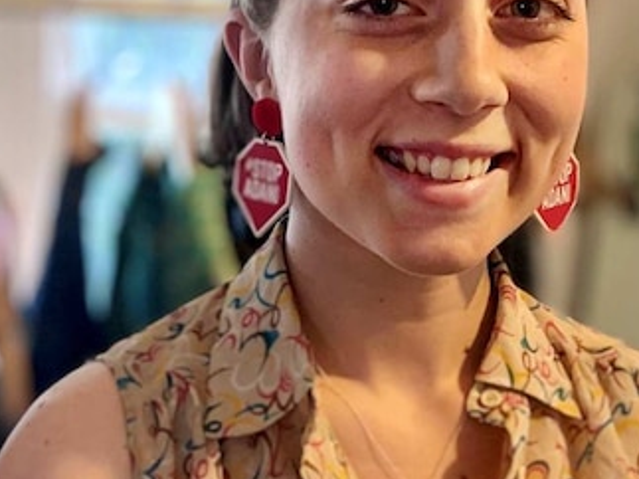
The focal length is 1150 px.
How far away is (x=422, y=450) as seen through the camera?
1.59ft

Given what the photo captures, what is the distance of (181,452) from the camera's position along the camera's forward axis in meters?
0.47

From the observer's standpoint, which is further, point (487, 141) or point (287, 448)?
point (287, 448)

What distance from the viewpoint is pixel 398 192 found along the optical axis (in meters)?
0.40

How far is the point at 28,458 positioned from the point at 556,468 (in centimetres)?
22

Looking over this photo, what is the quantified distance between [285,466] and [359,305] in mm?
74

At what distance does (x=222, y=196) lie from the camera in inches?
24.2

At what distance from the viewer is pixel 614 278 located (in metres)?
0.94

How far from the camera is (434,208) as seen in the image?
15.8 inches

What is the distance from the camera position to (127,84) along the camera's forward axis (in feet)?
4.19

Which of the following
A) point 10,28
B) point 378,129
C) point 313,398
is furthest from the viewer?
point 10,28

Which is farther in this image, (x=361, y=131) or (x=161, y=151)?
(x=161, y=151)

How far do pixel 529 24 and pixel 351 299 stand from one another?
12cm

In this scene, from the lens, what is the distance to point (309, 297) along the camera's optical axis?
18.6 inches

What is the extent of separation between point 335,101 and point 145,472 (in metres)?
0.17

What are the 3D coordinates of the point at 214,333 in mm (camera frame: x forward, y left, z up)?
(494, 45, -41)

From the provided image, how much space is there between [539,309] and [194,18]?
22.3 inches

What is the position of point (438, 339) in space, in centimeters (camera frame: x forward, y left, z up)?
(47, -5, -4)

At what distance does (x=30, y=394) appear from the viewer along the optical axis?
91 cm

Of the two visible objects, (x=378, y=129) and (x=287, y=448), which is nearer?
(x=378, y=129)

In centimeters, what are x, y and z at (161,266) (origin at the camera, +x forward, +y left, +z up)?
(92, 13, -2)

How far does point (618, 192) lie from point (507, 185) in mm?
743

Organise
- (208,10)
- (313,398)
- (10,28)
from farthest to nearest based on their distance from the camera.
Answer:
(10,28) > (208,10) > (313,398)
